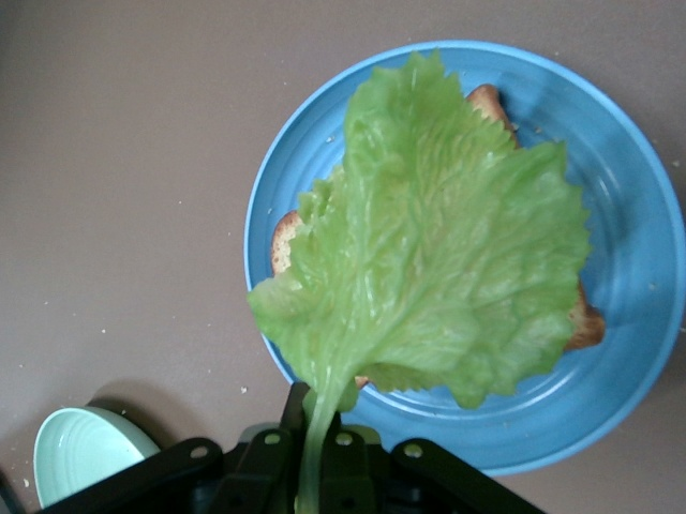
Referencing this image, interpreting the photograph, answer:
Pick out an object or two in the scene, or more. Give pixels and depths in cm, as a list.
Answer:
- ruffled green lettuce leaf [435,257]: 11.5 cm

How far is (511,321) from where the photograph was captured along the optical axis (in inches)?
4.71

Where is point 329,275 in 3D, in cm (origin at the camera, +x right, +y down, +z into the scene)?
(-0.5, 0.5, 12.0)

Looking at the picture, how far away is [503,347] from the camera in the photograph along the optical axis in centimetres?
12.2

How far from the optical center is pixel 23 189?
14.94 inches

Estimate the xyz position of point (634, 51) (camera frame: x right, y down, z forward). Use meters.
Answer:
(0.117, -0.084, 0.166)

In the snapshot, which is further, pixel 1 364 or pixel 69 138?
pixel 1 364

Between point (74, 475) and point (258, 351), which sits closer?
point (258, 351)

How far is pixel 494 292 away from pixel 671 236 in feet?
0.279

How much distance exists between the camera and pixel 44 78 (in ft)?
1.118

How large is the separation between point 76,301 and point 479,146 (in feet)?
1.249

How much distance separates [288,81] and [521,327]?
0.622ft

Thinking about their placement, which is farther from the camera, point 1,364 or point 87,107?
point 1,364

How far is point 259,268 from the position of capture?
0.235 m

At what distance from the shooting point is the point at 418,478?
0.332 feet

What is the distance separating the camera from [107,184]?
324 mm

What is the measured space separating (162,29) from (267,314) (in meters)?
0.246

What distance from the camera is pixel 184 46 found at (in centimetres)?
26.9
